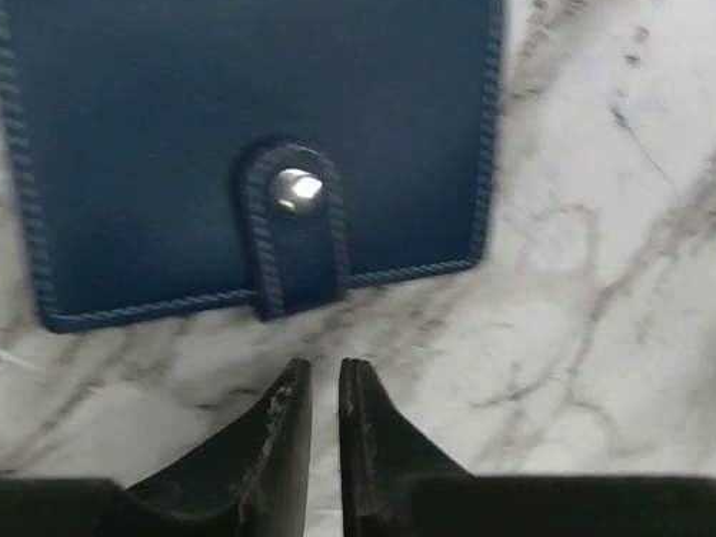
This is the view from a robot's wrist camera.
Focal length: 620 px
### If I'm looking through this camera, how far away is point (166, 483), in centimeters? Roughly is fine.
It's about 8 cm away.

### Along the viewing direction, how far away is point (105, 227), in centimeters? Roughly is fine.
I'd say 12 cm.

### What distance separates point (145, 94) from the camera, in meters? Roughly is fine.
It's roughly 0.12 m from the lens.

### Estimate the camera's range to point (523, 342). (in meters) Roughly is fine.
The depth is 0.19 m.

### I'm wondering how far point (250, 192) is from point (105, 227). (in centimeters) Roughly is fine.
Estimated: 3 cm.

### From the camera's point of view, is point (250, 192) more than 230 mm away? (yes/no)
no

